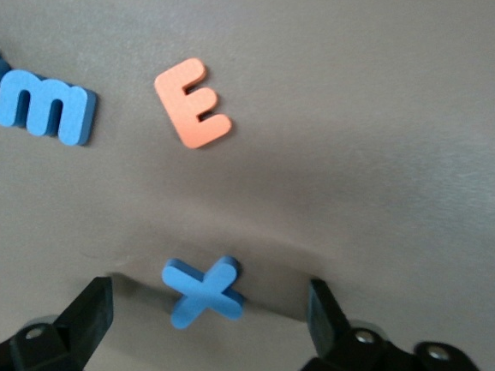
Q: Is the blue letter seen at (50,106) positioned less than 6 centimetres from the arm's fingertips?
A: No.
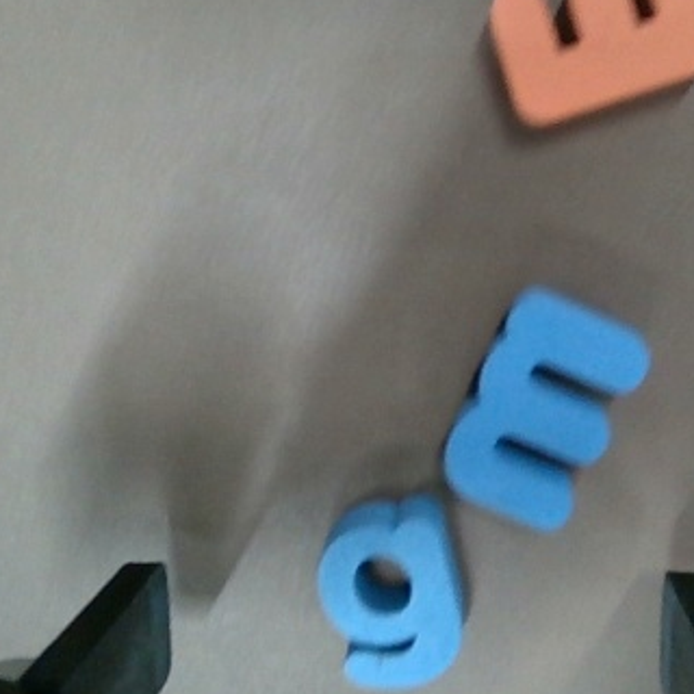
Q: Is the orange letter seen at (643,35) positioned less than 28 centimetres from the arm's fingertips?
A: Yes.
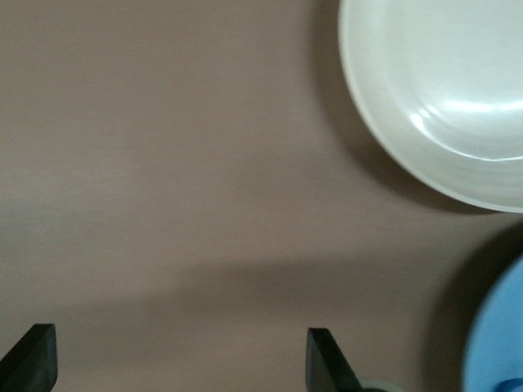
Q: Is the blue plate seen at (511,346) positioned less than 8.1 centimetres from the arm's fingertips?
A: No.
